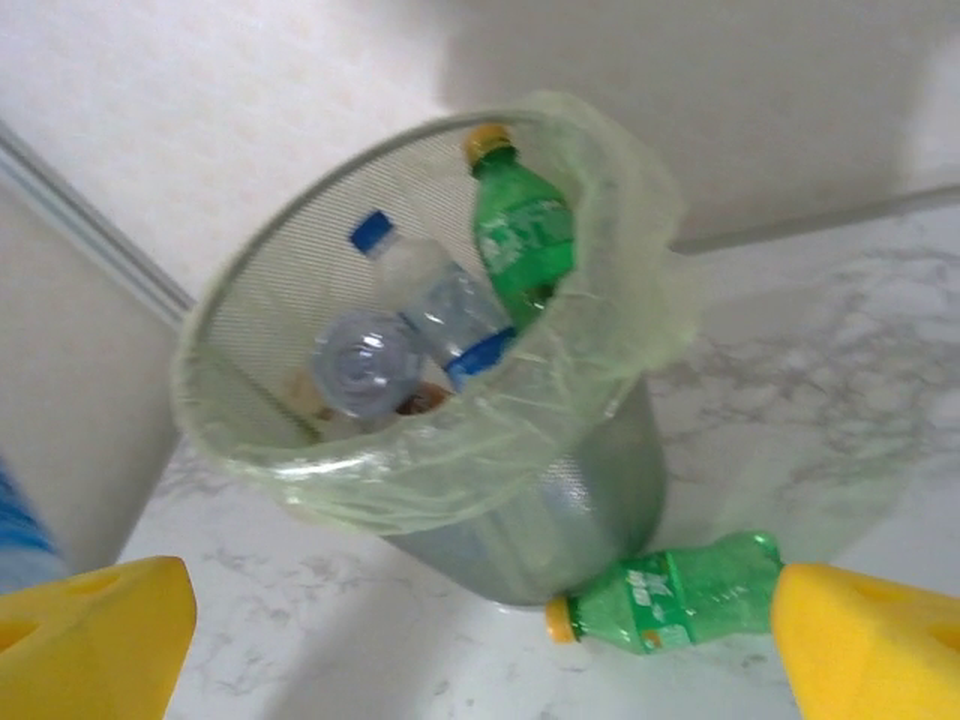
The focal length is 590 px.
the thin bag at pixel (450, 458) ahead of fingertips along the tool axis (centimetres) = 13.2
the thin bag at pixel (450, 458) side-to-side offset from the fingertips (centimetres; use signs: + is right) = -1.4
